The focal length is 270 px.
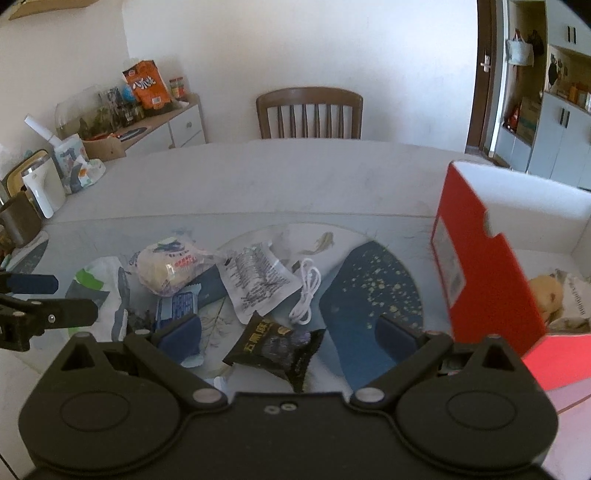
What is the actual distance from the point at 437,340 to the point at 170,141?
1086mm

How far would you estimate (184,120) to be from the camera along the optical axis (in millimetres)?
1006

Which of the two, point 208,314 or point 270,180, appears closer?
point 208,314

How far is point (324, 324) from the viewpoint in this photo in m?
0.243

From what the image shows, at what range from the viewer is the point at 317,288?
0.275 m

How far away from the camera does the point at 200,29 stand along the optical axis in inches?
34.10

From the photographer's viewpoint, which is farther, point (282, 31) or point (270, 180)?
point (282, 31)

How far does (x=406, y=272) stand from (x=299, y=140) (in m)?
0.421

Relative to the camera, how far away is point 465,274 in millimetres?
207

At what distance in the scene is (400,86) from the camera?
3.199 feet

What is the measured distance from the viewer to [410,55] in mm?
864

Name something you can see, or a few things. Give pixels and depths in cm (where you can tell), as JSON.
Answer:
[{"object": "pale packet", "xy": [574, 302]}, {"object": "wooden chair", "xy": [309, 96], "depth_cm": 102.6}, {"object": "black snack packet", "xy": [277, 347], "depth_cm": 19.5}, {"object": "tan plush toy", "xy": [546, 295]}]

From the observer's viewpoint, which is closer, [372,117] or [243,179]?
[243,179]

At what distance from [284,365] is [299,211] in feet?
0.771

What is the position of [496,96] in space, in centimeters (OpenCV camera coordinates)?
(214.8, -162.9, 190.2)

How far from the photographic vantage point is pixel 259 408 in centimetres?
5.3

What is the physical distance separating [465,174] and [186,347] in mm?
295

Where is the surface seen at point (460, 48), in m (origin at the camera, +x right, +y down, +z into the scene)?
(0.747, -0.894, 0.775)
